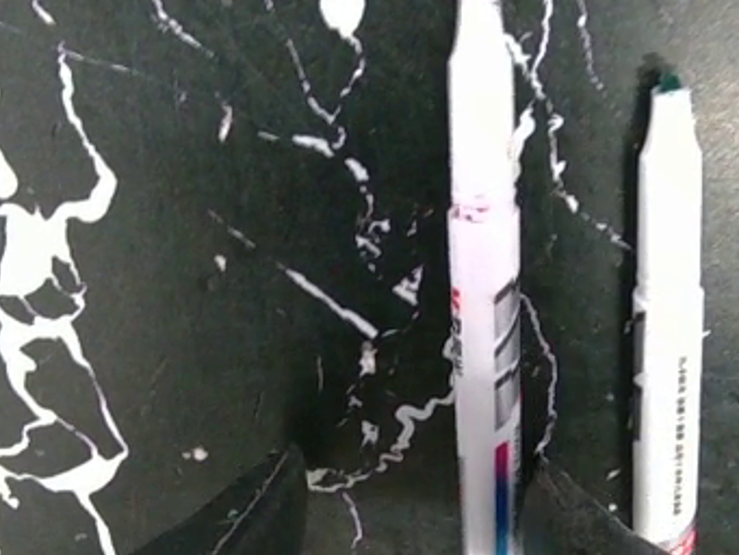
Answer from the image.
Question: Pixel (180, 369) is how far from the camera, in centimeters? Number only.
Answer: 14.5

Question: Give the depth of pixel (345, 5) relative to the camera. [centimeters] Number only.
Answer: 11.5

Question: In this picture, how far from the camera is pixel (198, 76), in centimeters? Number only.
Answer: 12.2

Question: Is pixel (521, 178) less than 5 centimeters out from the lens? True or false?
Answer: false

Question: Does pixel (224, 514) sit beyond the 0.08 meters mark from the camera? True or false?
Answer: true

